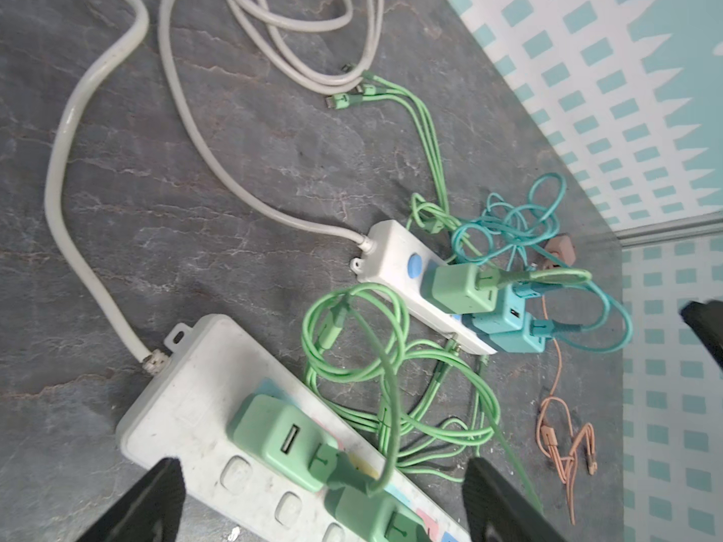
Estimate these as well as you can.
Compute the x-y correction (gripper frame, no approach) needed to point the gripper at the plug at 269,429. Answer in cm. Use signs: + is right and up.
-2.2, -3.6
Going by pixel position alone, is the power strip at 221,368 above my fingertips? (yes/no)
Yes.
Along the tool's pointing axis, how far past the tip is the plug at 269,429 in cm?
4.9
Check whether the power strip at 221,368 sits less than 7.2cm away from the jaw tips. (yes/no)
No.
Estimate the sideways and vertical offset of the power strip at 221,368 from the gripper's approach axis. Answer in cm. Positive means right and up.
-5.2, -3.4
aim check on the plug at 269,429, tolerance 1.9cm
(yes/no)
No.
